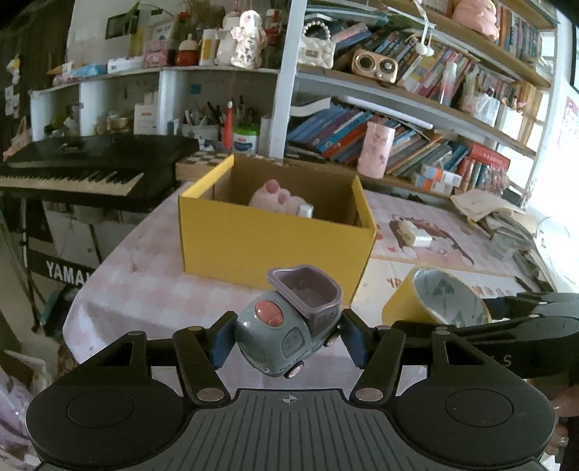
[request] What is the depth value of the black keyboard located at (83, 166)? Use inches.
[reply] 23.7 in
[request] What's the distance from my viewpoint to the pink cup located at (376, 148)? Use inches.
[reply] 28.7 in
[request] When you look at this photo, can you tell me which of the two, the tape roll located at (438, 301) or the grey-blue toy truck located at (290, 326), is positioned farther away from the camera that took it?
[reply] the tape roll
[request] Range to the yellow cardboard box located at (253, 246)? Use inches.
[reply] 12.8 in
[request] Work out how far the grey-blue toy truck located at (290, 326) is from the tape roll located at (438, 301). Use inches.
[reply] 6.9 in
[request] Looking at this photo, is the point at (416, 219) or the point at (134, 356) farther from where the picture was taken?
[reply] the point at (416, 219)
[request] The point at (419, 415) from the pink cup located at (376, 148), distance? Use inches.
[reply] 31.0 in
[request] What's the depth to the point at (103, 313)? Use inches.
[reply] 11.3 in
